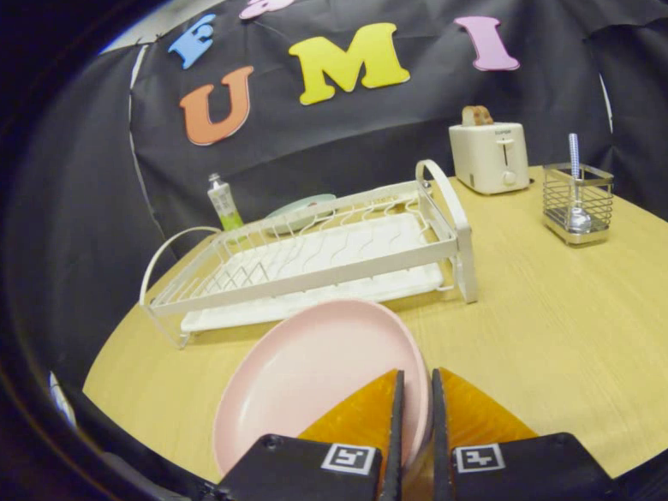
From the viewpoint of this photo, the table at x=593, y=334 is 13.3cm away.
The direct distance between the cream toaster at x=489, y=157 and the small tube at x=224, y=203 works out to 63.1cm.
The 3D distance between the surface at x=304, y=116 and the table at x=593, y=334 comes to 91.0cm.
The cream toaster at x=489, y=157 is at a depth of 44.1cm.
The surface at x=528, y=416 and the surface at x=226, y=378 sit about 27.3cm from each other.
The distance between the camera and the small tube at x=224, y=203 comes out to 67.8cm.
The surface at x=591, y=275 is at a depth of 19.2cm.
